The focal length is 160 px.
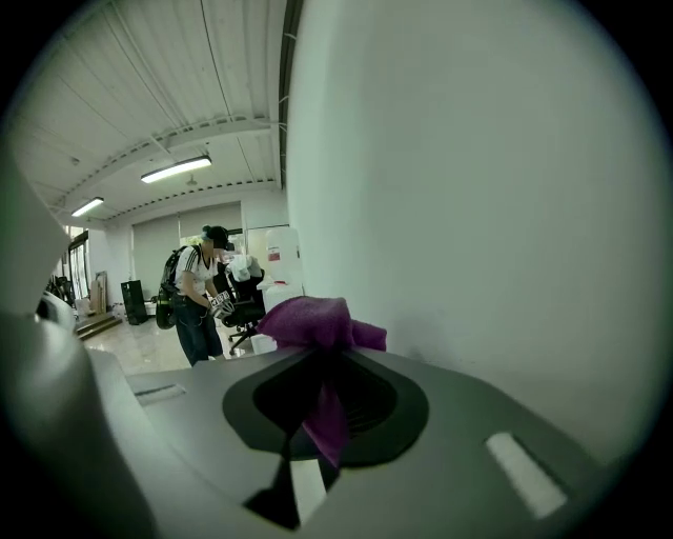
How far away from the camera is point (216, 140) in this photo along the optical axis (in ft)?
4.73

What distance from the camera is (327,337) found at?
4.09 inches

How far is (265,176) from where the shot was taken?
10.289ft

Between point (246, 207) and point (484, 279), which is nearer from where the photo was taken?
point (484, 279)

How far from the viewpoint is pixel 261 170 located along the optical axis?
2.83 m

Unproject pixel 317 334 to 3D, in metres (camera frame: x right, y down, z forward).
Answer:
(-0.014, 0.046, 0.104)

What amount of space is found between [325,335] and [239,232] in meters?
4.25

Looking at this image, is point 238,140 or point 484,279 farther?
point 238,140

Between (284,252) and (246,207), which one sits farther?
(246,207)

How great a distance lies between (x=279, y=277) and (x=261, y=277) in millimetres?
1191

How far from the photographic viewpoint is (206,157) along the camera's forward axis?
5.102 ft

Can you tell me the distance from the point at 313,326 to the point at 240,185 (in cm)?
440.5

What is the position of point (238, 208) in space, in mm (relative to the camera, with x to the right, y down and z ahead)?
(-2460, -1457, 3468)

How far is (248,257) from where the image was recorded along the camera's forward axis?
2098 millimetres

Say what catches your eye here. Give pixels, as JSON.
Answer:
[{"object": "cloth", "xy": [313, 319]}]

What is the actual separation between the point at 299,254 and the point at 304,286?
26.9cm

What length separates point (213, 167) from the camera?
7.500 feet

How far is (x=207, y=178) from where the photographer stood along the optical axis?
2.55 meters
